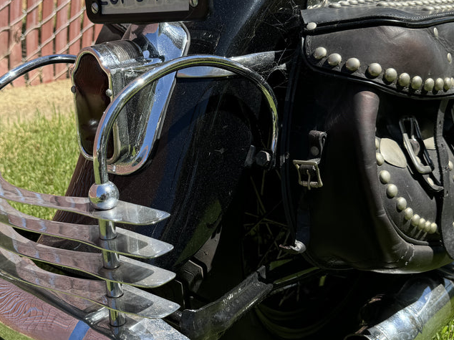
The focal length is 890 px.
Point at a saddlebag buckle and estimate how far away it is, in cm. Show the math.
Position in the image: (311, 164)
Edges: (306, 187), (318, 132)
Size in pixels = √((318 − 306)² + (187 − 132)²) = 56 px
True size ≈ 7.6 cm
Distance from the camera = focal length × true size / size in pixels = 890 × 7.6 / 56 = 120.8 cm
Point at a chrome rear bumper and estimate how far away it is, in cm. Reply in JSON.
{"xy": [79, 280], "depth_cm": 113.8}
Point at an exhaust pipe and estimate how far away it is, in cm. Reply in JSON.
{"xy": [424, 305], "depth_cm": 136.4}
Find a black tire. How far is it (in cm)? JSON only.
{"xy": [281, 318], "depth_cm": 147.5}
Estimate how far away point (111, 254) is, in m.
1.079
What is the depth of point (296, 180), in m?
1.233
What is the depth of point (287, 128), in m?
1.239
